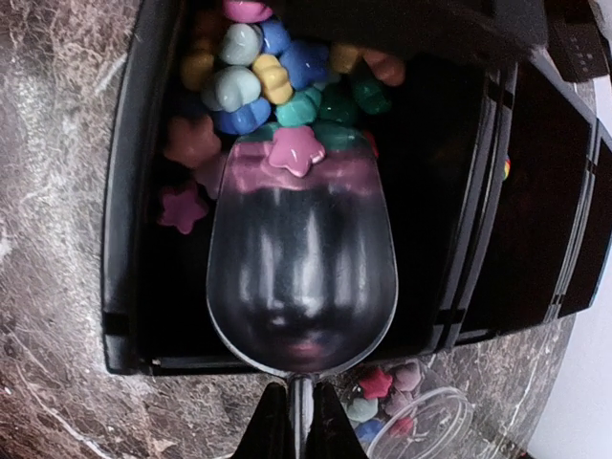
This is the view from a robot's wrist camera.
distance the spot at (575, 185) and the spot at (54, 267)
a) 298 millimeters
b) 1689 millimeters
c) 532 millimeters
d) 948 millimeters
a
How far away does the spot at (575, 185) sit from the point where this was shot?
a) 152 millimeters
b) 89 millimeters
a
The spot at (523, 226) or the spot at (54, 267), farther from camera?
a) the spot at (523, 226)
b) the spot at (54, 267)
a
does the camera sit more than 200 millimeters from the spot at (64, 59)
a) Yes
b) No
b
how far away is the spot at (469, 293) from the camera in this shot
a) 117 millimeters
b) 254 millimeters
c) 549 millimeters
a
How far from the camera would you say the spot at (89, 19) is?
a) 28 millimeters
b) 112 millimeters
c) 57 millimeters
d) 223 millimeters
b
